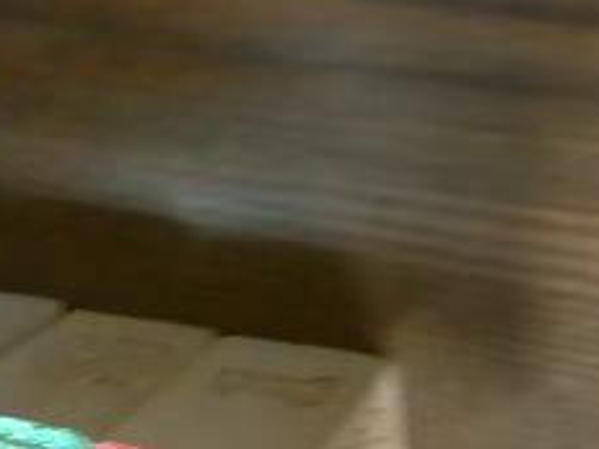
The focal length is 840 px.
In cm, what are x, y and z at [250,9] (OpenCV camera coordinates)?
(-0.6, -2.8, 11.6)

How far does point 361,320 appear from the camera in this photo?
125 mm

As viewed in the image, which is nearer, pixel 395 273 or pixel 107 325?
pixel 395 273

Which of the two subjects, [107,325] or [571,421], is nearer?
[571,421]

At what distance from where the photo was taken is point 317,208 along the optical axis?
0.122m

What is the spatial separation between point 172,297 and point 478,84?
0.064 meters

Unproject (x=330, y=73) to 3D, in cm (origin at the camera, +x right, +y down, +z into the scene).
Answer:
(0.5, -2.0, 11.4)

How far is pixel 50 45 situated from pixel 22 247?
0.123 ft

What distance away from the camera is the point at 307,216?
12.3 centimetres

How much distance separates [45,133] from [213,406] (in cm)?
5.3

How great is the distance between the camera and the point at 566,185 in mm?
102

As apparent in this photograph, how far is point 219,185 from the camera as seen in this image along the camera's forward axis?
0.129 metres

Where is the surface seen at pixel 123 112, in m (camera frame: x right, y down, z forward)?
(-0.025, -0.016, 0.133)

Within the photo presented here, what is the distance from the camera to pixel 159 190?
13.5 centimetres

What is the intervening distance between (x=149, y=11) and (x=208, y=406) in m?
0.055

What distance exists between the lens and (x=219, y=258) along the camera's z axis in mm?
134

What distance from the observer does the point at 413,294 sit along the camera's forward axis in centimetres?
11.9

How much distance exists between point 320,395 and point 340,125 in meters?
0.037

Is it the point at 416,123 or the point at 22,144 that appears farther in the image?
the point at 22,144

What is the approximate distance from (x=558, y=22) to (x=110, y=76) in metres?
0.067

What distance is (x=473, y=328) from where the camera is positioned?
11.6 centimetres
